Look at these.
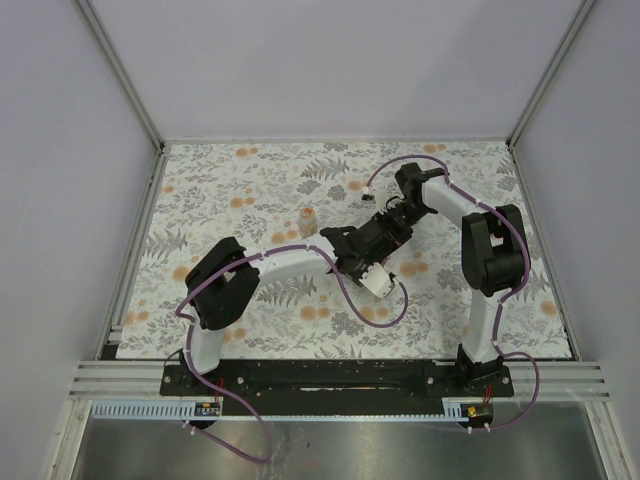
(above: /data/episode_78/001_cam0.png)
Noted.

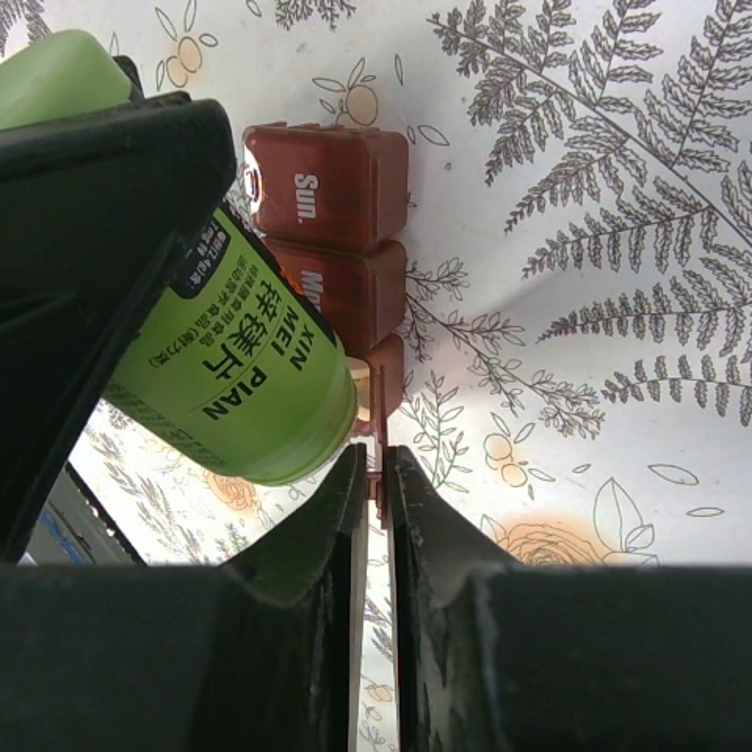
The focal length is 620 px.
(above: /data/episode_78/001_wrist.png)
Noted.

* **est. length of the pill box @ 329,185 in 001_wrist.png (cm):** 4.3
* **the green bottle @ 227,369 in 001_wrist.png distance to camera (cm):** 12.5
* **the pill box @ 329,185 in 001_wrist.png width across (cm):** 2.9
